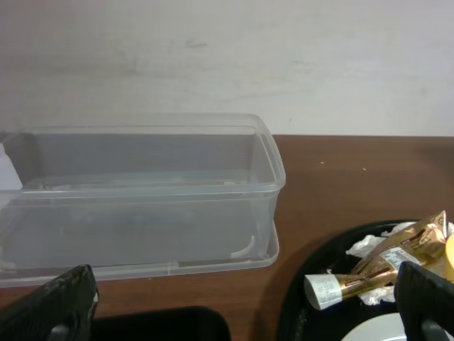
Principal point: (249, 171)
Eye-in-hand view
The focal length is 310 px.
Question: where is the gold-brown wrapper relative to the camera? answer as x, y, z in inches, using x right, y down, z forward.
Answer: (6.5, 2.9, 11.8)

